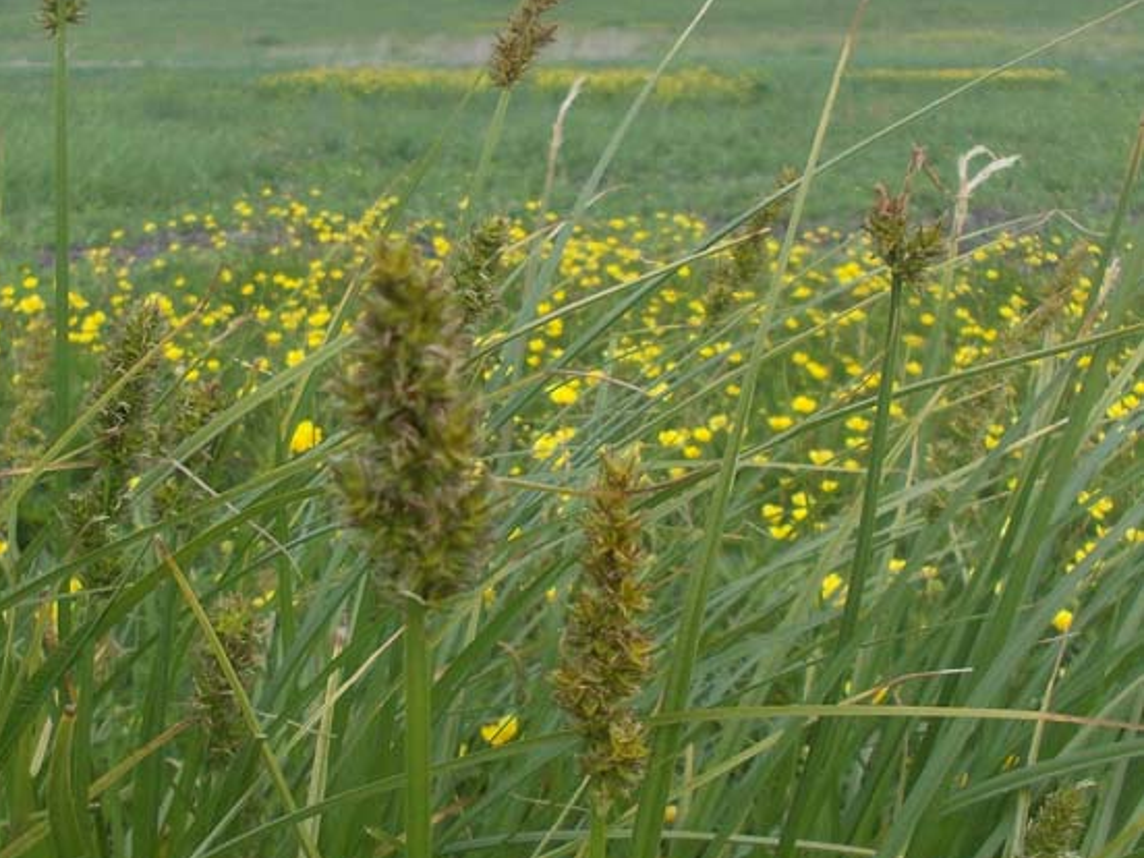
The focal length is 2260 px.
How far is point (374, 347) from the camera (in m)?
0.325
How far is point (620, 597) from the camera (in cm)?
35.2
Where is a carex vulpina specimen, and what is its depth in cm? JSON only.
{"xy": [413, 430], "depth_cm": 32.6}
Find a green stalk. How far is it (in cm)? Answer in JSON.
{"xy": [61, 229], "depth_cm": 49.7}
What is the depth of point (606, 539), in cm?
34.8
